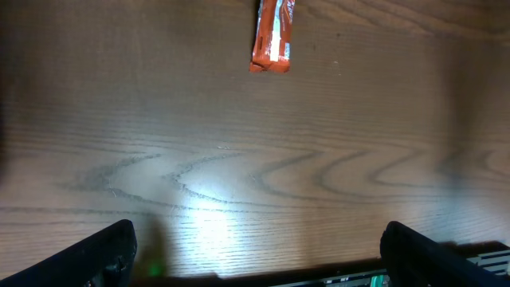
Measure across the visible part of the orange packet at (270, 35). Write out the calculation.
Actual size ≈ 4.0 cm
Opposite edges: (257, 34), (290, 37)
Apparent size = √((290 - 257)² + (37 - 34)²) = 33 px
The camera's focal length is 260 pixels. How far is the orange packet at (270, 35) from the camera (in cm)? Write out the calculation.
Distance from the camera = focal length × actual size / apparent size = 260 × 4.0 / 33 = 31.5 cm
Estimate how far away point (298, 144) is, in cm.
37.4
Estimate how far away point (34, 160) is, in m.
0.298
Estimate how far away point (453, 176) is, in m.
0.462
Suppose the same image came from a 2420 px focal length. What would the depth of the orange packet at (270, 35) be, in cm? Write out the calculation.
Distance from the camera = focal length × actual size / apparent size = 2420 × 4.0 / 33 = 293.3 cm
